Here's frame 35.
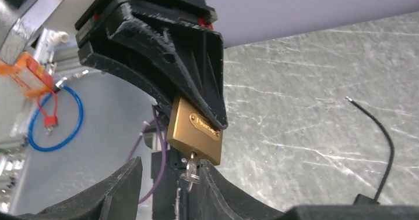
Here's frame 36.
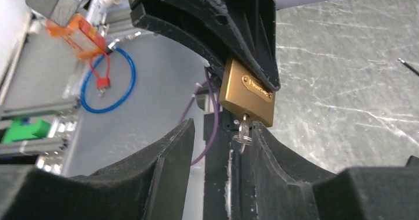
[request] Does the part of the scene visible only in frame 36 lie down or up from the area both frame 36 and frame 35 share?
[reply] down
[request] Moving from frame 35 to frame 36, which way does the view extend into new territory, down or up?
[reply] down
